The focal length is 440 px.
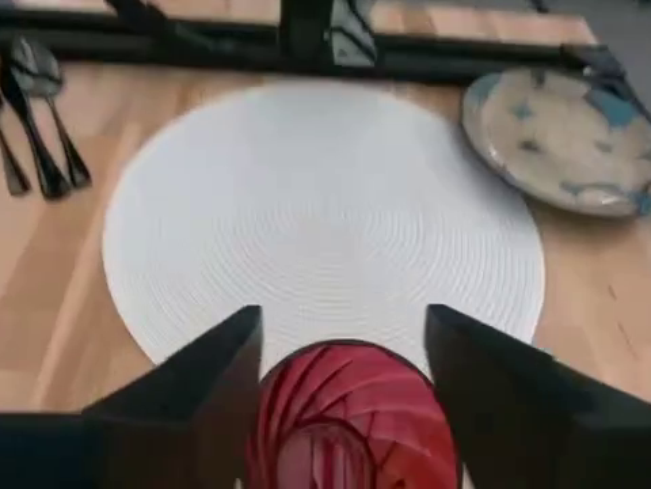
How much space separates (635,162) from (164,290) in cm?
46.8

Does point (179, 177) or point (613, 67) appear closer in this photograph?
point (179, 177)

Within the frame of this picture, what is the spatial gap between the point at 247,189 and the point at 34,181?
18.6cm

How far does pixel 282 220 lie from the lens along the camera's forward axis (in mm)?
374

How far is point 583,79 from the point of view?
0.522m

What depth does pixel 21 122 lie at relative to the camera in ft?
1.331

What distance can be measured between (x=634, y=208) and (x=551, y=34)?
0.322 metres

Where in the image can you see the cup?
[354, 416]

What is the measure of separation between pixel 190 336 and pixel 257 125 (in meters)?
0.228

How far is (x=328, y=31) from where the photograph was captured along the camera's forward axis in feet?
1.553

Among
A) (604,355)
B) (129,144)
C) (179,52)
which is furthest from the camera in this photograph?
(179,52)

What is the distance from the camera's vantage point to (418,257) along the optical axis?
370 millimetres

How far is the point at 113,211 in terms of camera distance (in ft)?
1.180

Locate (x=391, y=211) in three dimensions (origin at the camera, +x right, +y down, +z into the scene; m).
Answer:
(0.057, -0.029, 0.394)

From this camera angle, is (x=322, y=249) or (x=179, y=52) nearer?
(x=322, y=249)

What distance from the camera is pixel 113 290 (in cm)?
32.0

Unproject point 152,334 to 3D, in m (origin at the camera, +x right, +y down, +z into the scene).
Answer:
(-0.123, 0.064, 0.304)

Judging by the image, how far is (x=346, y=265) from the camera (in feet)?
1.169
